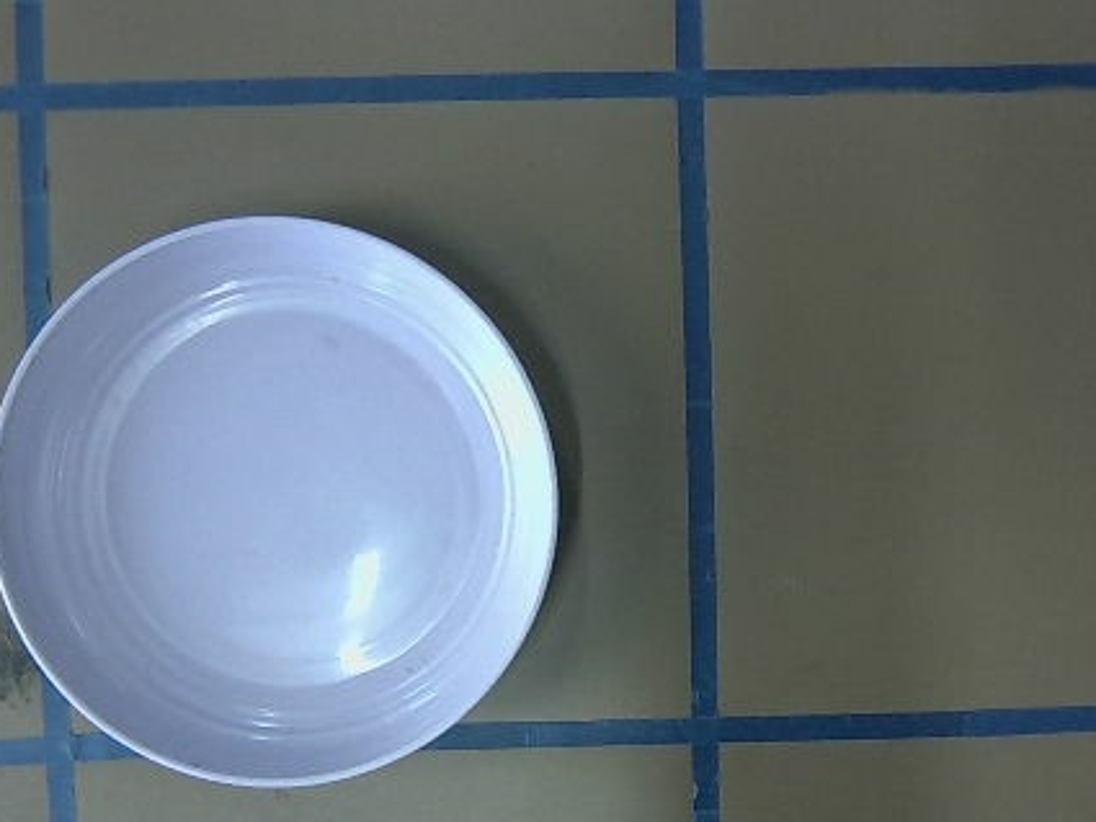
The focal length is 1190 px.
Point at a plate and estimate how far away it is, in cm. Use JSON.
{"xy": [274, 490], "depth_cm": 43.9}
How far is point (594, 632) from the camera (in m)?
0.444
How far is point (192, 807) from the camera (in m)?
0.445
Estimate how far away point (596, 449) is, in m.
0.442
